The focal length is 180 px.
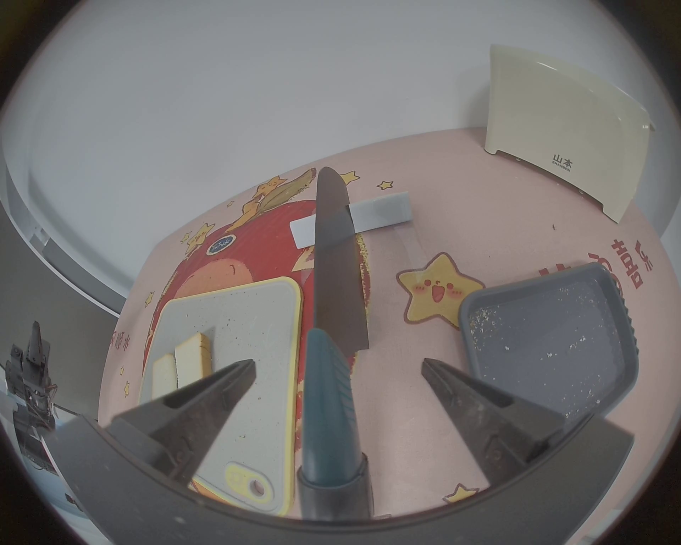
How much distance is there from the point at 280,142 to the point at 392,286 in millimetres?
329

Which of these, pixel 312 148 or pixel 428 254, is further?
pixel 312 148

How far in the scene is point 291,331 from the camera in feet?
0.45

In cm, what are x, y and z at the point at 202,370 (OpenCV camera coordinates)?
(-12.1, 8.6, 12.7)

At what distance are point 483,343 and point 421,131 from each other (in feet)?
1.19

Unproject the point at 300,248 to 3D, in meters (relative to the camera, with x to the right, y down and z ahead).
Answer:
(-0.042, -0.025, 0.190)

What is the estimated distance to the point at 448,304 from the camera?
0.373 feet

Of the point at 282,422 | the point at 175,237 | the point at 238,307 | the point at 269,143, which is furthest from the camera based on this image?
the point at 175,237

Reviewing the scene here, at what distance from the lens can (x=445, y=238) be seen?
5.60 inches

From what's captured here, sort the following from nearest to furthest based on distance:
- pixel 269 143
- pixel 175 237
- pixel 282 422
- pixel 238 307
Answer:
pixel 282 422, pixel 238 307, pixel 269 143, pixel 175 237

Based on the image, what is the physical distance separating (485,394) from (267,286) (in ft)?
0.57

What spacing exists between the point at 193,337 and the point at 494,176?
14.86 inches

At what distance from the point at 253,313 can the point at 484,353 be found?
0.589 ft

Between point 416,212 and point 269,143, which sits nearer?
point 416,212

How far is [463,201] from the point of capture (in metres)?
0.16

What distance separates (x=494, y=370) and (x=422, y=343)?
47 mm

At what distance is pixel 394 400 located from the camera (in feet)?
0.30

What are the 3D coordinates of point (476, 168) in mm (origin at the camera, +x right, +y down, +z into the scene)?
(173, -133, 182)

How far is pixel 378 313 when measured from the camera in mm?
127

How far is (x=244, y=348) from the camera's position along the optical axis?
0.459 ft

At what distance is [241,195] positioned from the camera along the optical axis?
35.1 centimetres

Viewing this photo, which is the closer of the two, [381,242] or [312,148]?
[381,242]

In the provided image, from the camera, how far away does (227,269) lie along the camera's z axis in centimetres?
21.5
